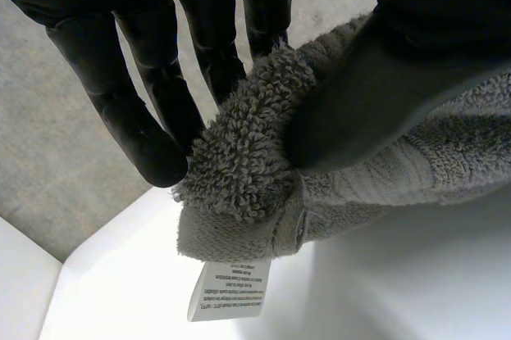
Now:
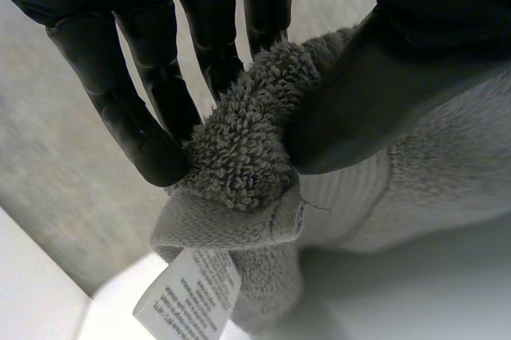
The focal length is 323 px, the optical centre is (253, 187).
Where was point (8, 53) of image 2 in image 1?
out of view
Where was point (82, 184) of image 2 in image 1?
[38, 157]
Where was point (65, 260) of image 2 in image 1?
[32, 230]
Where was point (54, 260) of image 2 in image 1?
[21, 231]
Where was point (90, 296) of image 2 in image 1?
[61, 261]
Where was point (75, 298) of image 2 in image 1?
[46, 263]
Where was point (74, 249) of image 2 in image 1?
[39, 219]
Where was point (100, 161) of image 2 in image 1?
[52, 133]
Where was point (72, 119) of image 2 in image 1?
[17, 93]
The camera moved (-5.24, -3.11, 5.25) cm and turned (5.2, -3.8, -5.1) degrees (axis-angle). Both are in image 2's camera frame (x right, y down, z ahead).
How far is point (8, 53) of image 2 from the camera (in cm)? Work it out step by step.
Match in image 1: out of view, so can't triangulate
Estimated depth ≈ 51.4 cm
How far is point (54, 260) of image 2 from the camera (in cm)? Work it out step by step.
Match in image 1: (21, 231)
Lens distortion: small
Without the rotation = (21, 231) rotated by (-5.2, 3.8, 5.1) degrees = (45, 239)
Shift in y = 239 - 260 = -21 px
Pixels from centre = 239 - 187 = 52 px
Depth = (focal length * move down - pixels from centre * move ahead) / shift = (323 * (-3.11) - 52 * 5.25) / (-21) = (-1004.53 - 273) / (-21) = -1277.53 / (-21) = 60.8 cm
